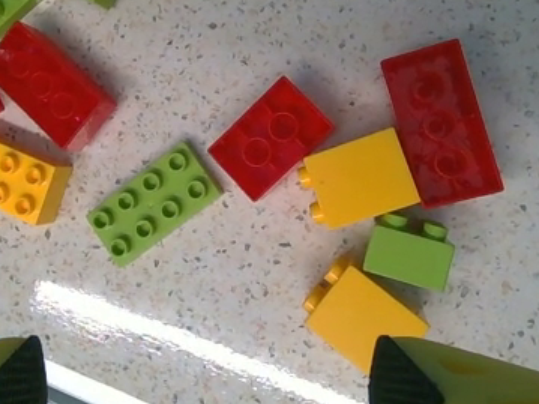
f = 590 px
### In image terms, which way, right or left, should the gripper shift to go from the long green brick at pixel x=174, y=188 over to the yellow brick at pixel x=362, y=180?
Right.

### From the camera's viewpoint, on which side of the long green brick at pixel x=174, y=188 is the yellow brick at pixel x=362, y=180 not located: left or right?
Left.

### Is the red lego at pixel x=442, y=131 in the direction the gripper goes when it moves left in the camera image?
No.

